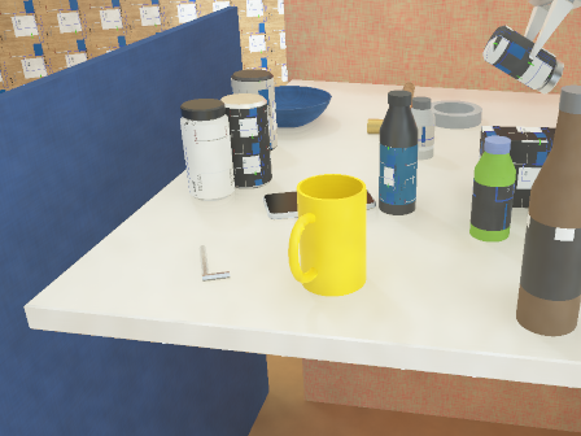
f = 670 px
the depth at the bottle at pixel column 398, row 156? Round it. 83cm
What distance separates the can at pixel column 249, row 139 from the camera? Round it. 93cm
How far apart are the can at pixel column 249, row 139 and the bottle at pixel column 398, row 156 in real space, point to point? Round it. 22cm
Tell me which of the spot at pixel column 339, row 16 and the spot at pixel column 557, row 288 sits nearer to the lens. the spot at pixel column 557, row 288
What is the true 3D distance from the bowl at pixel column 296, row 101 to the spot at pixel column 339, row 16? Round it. 28cm
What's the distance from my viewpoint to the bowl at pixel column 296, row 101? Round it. 130cm
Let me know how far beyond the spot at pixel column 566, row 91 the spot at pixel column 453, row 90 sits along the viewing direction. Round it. 90cm
